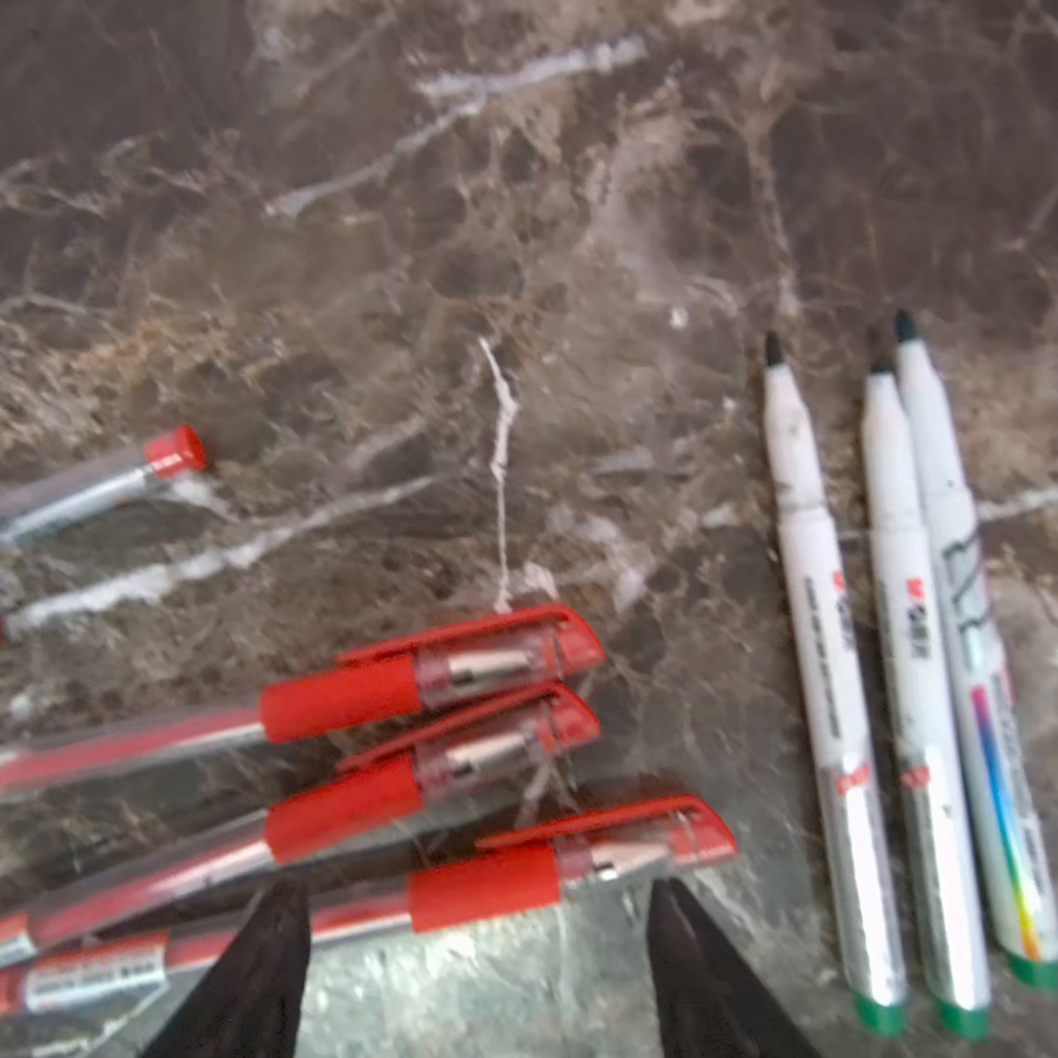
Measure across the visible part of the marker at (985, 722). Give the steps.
Actual size ≈ 13.4 cm
Edge pixels: (905, 312), (1038, 987)
Size in the image = √((1038 − 905)² + (987 − 312)²) = 688 px
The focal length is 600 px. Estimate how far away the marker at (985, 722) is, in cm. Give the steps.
Depth = focal length × actual size ÷ size in the image = 600 × 13.4 ÷ 688 = 11.7 cm
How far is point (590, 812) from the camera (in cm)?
12.5
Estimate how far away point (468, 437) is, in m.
0.12
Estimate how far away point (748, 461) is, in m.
0.12
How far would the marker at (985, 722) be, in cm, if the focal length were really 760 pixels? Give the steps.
Depth = focal length × actual size ÷ size in the image = 760 × 13.4 ÷ 688 = 14.8 cm
